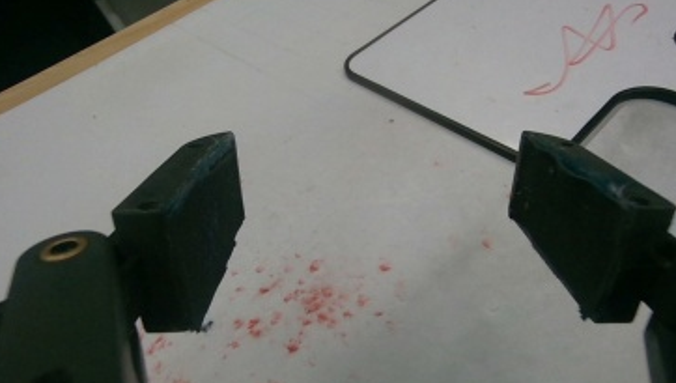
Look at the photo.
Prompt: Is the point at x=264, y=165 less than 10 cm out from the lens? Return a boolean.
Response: false

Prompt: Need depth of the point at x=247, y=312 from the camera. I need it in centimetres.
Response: 18.0 cm

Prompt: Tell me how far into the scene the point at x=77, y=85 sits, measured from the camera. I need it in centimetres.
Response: 35.3 cm

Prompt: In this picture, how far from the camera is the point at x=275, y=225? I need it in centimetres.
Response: 20.8 cm

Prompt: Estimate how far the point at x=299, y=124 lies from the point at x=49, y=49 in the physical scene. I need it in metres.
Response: 1.501 m

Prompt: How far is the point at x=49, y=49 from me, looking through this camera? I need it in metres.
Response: 1.361 m

